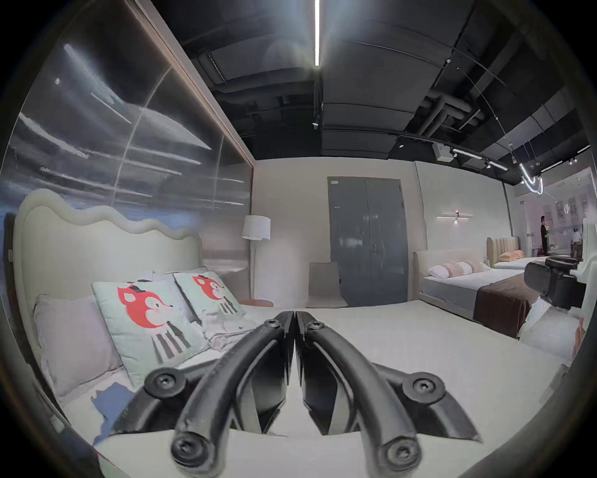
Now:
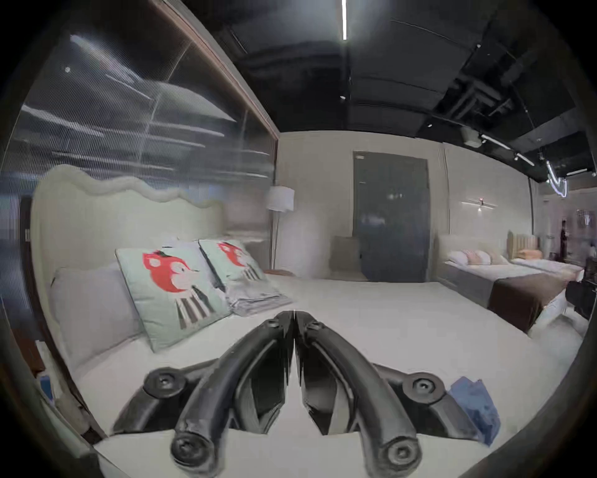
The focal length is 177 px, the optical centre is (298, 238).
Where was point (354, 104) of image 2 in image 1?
[327, 129]
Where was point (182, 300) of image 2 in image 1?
[157, 336]
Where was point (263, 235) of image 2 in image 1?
[241, 264]
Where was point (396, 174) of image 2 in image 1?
[370, 197]
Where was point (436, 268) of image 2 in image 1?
[416, 286]
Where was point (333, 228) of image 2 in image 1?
[311, 254]
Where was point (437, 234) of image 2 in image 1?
[415, 251]
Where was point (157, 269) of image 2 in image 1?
[132, 304]
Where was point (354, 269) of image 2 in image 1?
[333, 294]
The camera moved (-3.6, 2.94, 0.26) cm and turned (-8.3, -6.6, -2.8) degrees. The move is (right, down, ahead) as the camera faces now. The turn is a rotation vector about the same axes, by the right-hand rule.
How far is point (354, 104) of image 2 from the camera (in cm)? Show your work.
In image 1: (327, 129)
Lens distortion: too large to triangulate
Depth by eye ≈ 201.8 cm
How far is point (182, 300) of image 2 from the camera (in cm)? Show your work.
In image 1: (157, 336)
Lens distortion: too large to triangulate
Depth by eye ≈ 52.8 cm
